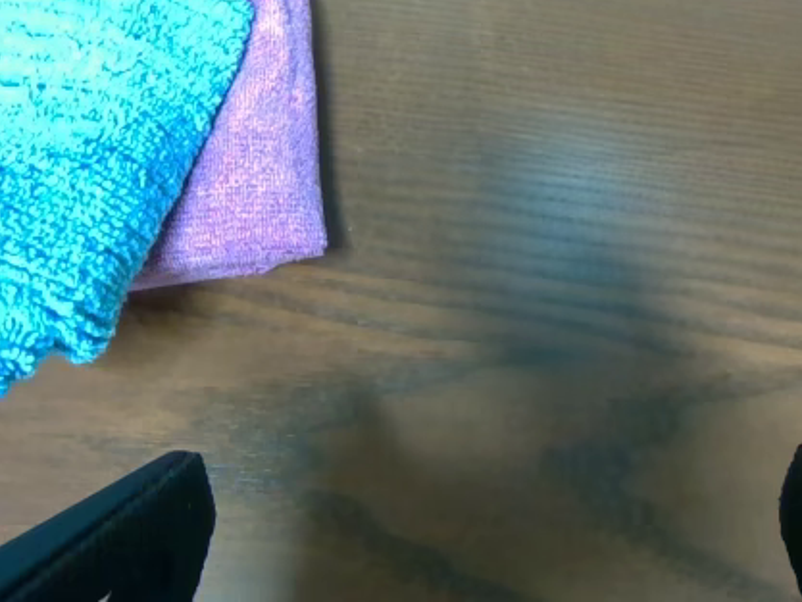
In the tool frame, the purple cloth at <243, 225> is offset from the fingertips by 6.4 centimeters to the left, 0.6 centimeters up and 8.2 centimeters forward.
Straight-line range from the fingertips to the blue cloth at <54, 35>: 15.2 centimeters.
